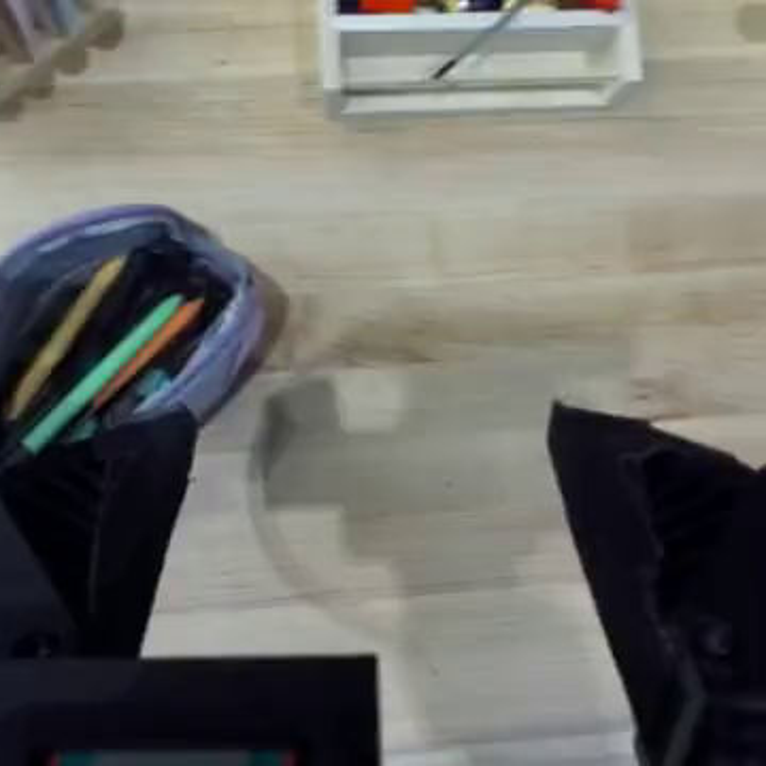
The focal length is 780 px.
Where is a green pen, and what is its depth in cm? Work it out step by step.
Pixel: (81, 394)
Endpoints: (25, 451), (180, 296)
Size in the image = √((180 - 25)² + (451 - 296)²) = 219 px
Actual size ≈ 11.4 cm
Depth = focal length · actual size / size in the image = 780 · 11.4 / 219 = 40.6 cm
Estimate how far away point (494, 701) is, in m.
0.453
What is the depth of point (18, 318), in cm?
39.3
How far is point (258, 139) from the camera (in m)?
0.473
